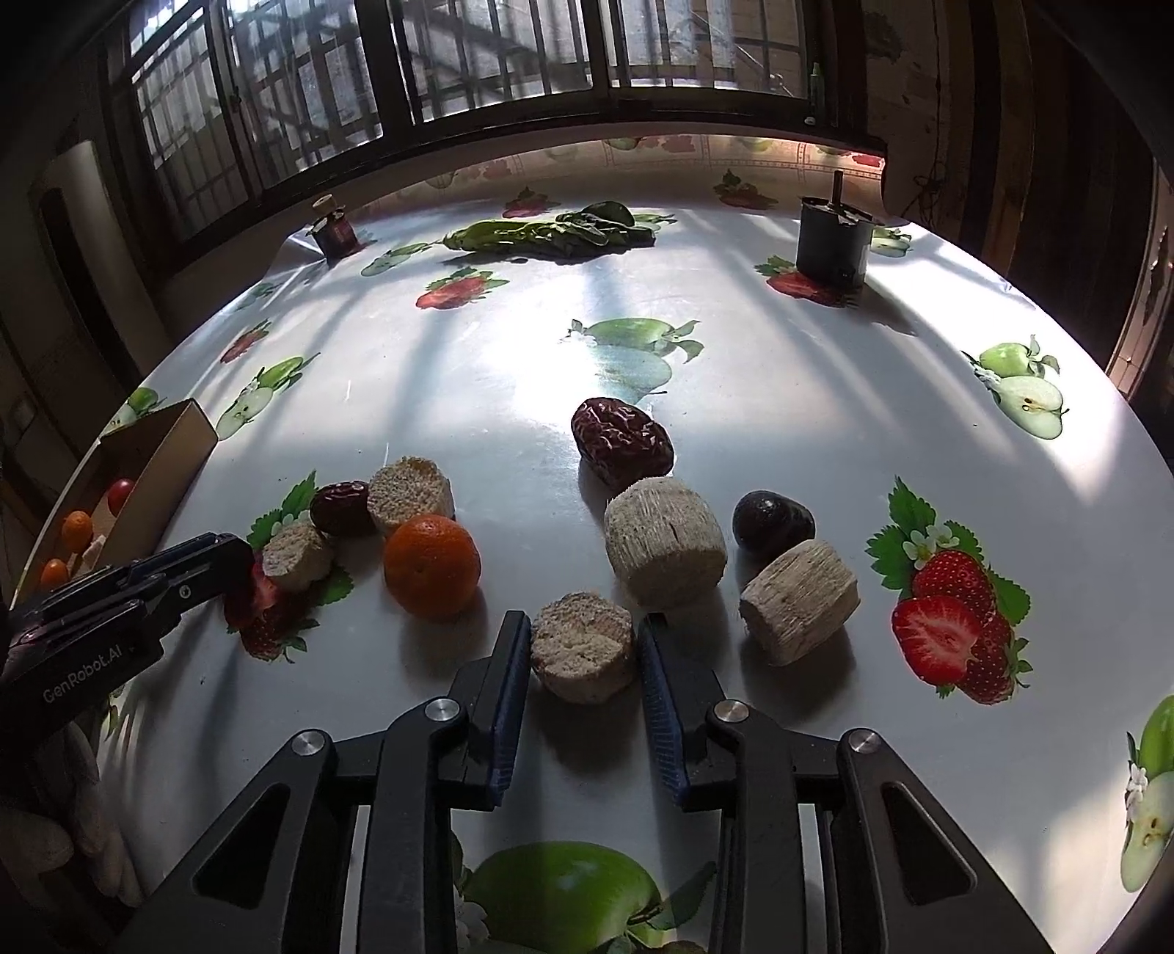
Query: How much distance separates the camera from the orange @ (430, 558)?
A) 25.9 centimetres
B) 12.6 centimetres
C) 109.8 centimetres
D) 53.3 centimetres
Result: B)
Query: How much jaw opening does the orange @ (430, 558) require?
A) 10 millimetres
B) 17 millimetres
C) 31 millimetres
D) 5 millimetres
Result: C)
